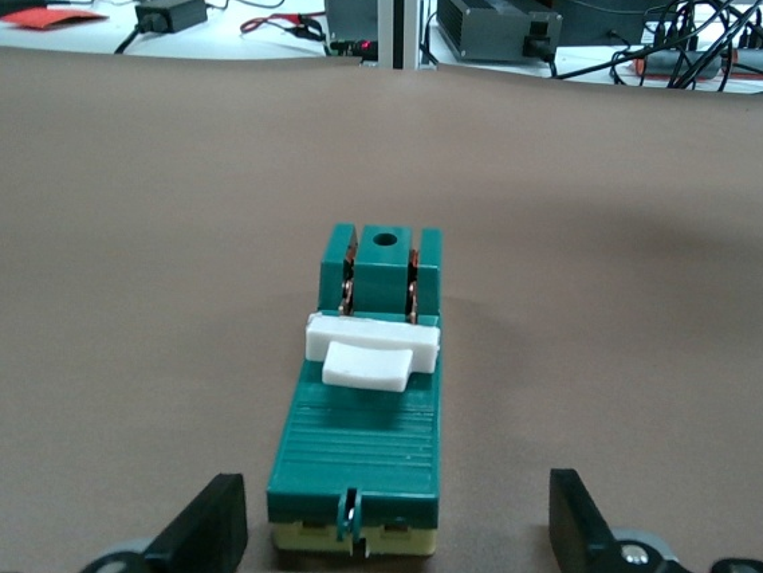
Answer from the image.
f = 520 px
### The distance from the gripper fingertips to the switch at pixel (x=361, y=428) is what?
~3.7 cm

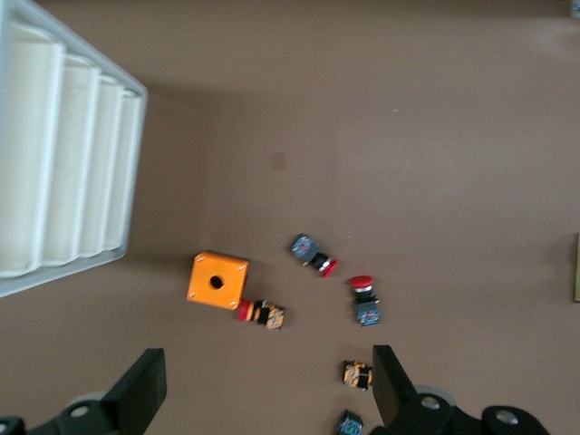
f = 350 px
### The distance from the gripper fingertips to the red-capped buttons at pixel (x=362, y=300) is what?
~44.6 cm

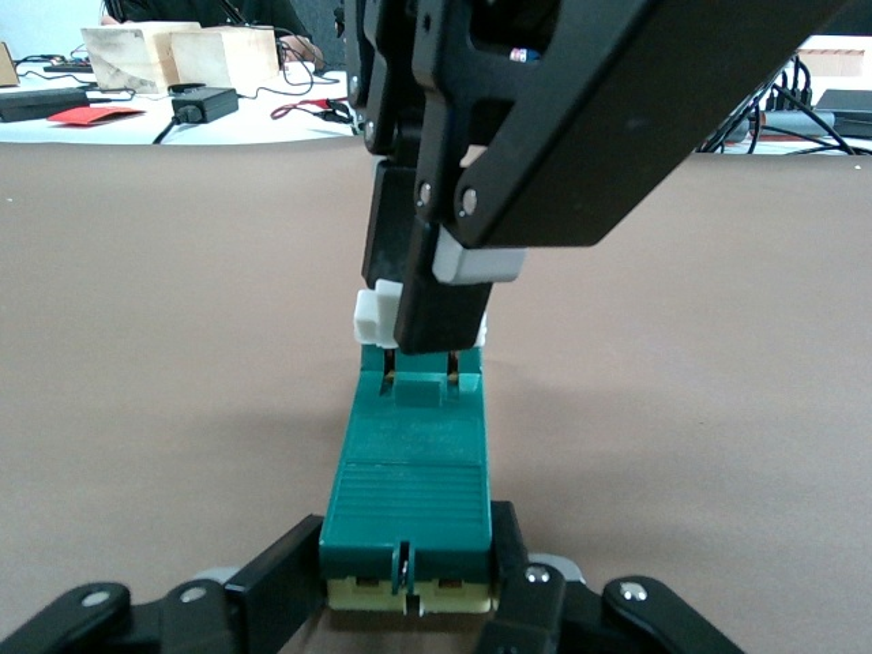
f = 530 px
### The distance from the gripper fingertips to the load switch at pixel (x=408, y=477) is what?
~3.4 cm

